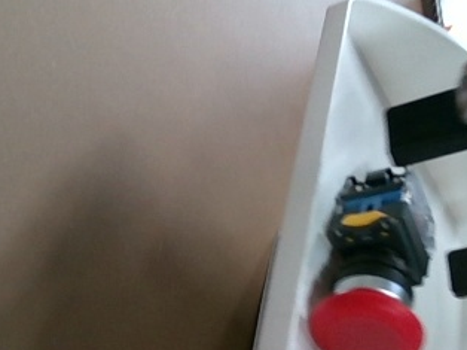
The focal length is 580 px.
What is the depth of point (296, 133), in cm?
52.1
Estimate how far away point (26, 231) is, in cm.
27.6
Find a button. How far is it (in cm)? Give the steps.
Location: (365, 332)
Endpoints: (308, 329), (423, 329)
Apparent size = 423 - 308 = 115 px
Actual size ~ 4.0 cm
Distance = focal length * actual size / apparent size = 580 * 4.0 / 115 = 20.2 cm
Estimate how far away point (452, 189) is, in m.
0.363
